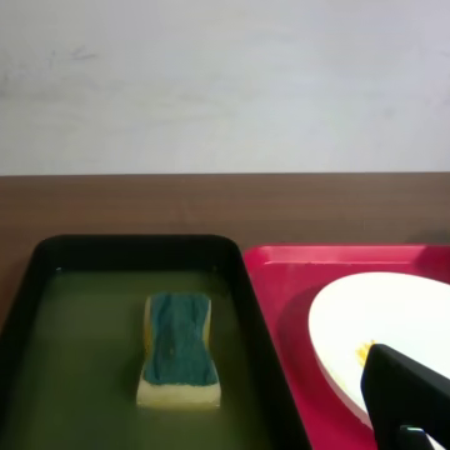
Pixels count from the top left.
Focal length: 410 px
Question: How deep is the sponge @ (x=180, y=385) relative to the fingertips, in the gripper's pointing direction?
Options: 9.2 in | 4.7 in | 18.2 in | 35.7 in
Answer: 4.7 in

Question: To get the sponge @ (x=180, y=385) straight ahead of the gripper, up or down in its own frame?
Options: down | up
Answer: down

